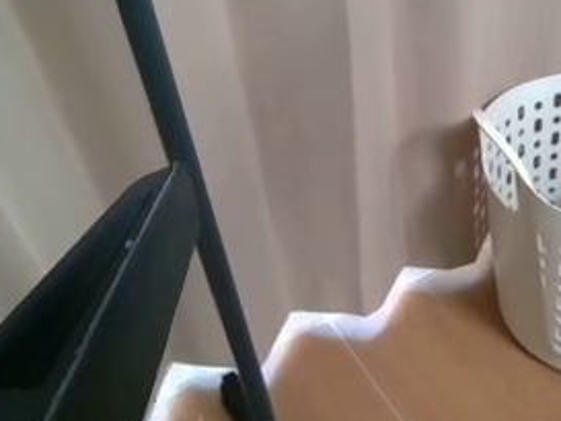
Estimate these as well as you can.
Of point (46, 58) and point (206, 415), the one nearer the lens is point (46, 58).
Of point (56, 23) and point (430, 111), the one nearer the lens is point (56, 23).
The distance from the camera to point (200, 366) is 40.7 inches.
